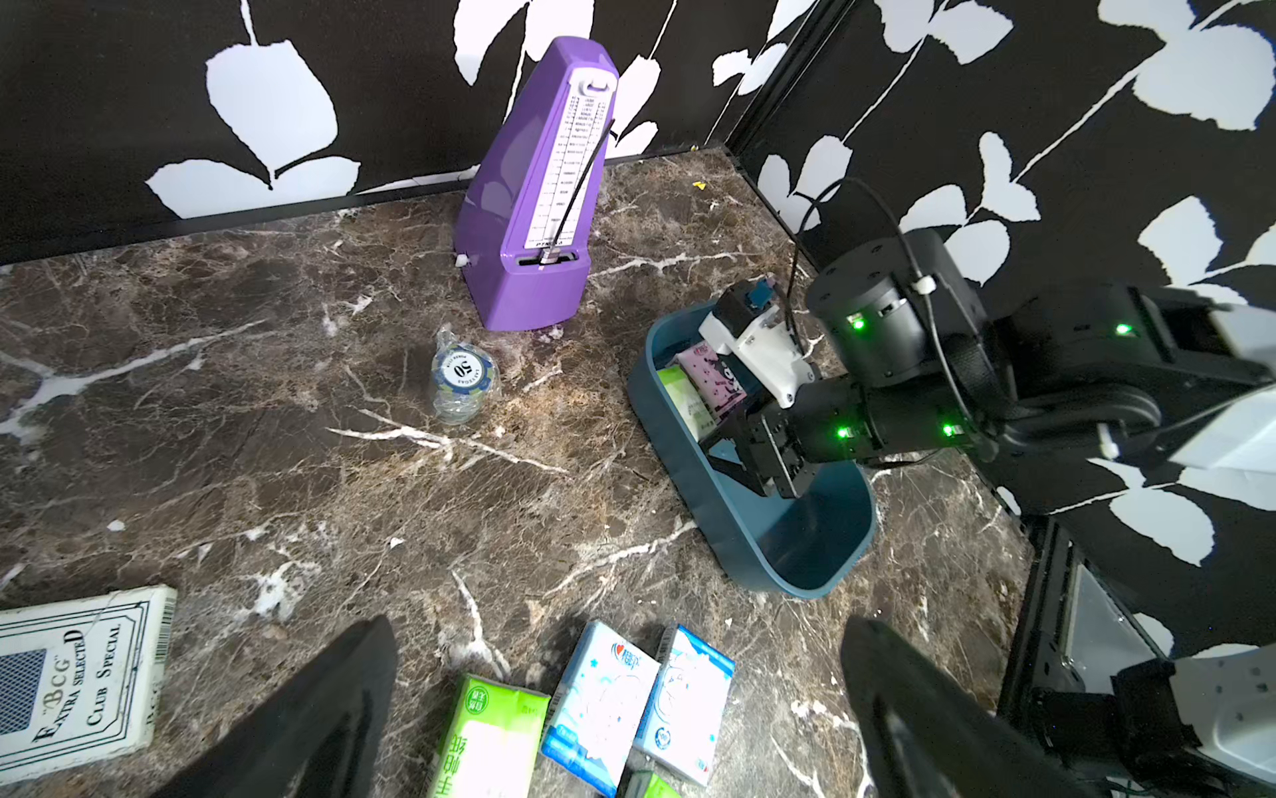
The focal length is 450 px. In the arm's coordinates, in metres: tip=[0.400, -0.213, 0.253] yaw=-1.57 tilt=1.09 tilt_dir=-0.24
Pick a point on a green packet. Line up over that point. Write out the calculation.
Green packet: pixel (498, 719)
Spot straight below the gripper: (475, 672)
Offset right in the image ≈ 0.016 m
Offset up in the image ≈ -0.021 m
Image right, in the arm's axes = (cos(yaw), sin(yaw)) = (cos(-1.57), sin(-1.57)) = (0.001, -1.000)
Image up, in the arm's axes = (-sin(yaw), cos(yaw)) = (1.000, 0.001)
Move = offset right * image right + offset up * image up = 0.016 * (0.001, -1.000) + (-0.021) * (1.000, 0.001) = (-0.021, -0.016) m
New position = tip + move = (0.400, -0.213) + (-0.021, -0.016) = (0.379, -0.229) m
Distance to move = sqrt((-0.021)^2 + (-0.016)^2) = 0.026 m
Lined up before moving (within 0.02 m)? 0.026 >= 0.02, so no
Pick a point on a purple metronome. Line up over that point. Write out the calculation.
Purple metronome: pixel (525, 220)
Spot straight below the gripper: (475, 672)
Offset right in the image ≈ -0.023 m (measured in the arm's xy plane; from this camera angle, the point appears right of the landing spot)
Offset up in the image ≈ 0.268 m
Image right, in the arm's axes = (cos(yaw), sin(yaw)) = (cos(-1.57), sin(-1.57)) = (0.001, -1.000)
Image up, in the arm's axes = (-sin(yaw), cos(yaw)) = (1.000, 0.001)
Move = offset right * image right + offset up * image up = -0.023 * (0.001, -1.000) + 0.268 * (1.000, 0.001) = (0.268, 0.023) m
New position = tip + move = (0.400, -0.213) + (0.268, 0.023) = (0.668, -0.190) m
Distance to move = sqrt(0.268^2 + 0.023^2) = 0.269 m
Lined up before moving (within 0.02 m)? 0.269 >= 0.02, so no
